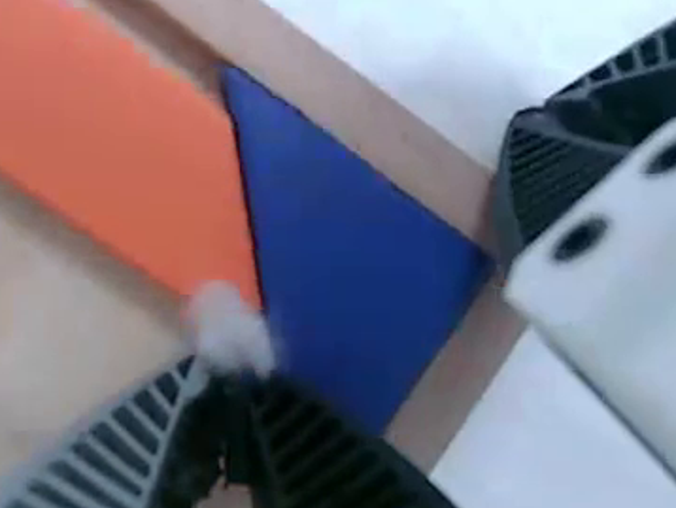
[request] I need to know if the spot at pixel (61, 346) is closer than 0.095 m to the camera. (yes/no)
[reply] no
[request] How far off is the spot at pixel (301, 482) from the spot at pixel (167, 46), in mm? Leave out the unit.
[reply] 65
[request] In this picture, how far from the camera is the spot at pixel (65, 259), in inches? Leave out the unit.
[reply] 4.8
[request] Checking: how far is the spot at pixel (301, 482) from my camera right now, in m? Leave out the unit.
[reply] 0.098
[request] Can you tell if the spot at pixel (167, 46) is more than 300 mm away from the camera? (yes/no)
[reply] no
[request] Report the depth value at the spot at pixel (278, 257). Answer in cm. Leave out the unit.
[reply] 12.2
